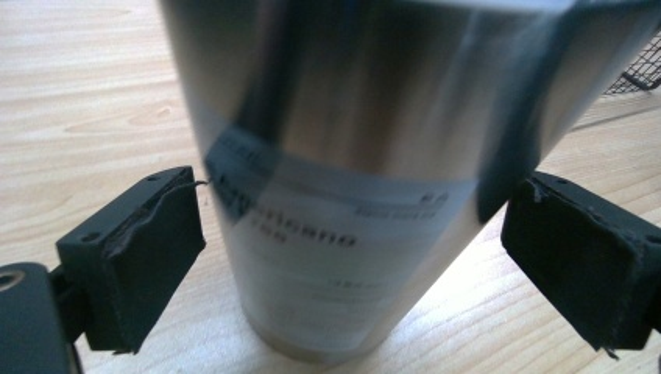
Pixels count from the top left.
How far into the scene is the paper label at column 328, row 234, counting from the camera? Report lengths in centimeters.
6.7 cm
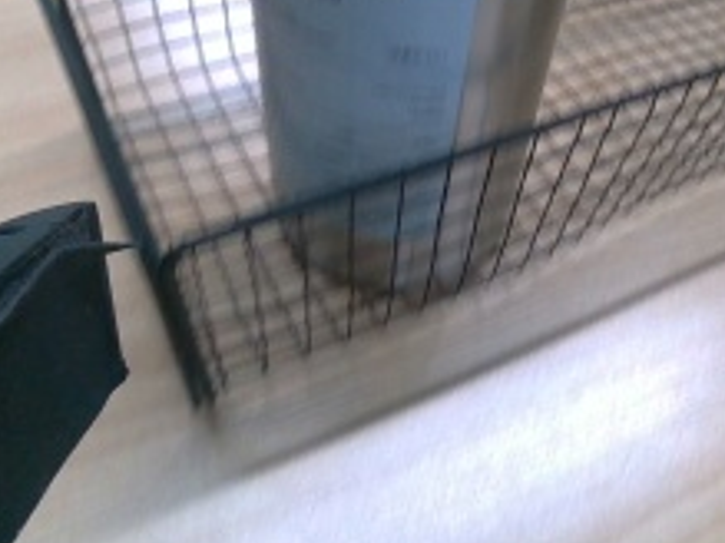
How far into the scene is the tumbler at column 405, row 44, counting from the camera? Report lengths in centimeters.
16.5 cm
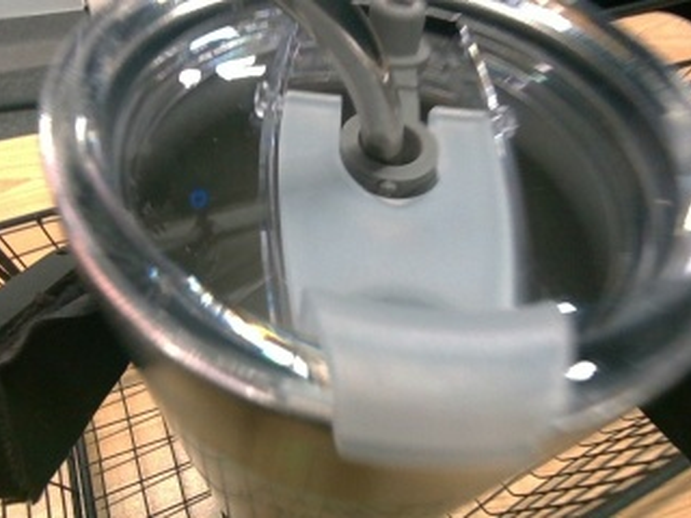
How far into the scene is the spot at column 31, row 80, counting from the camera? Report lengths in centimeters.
125.4 cm
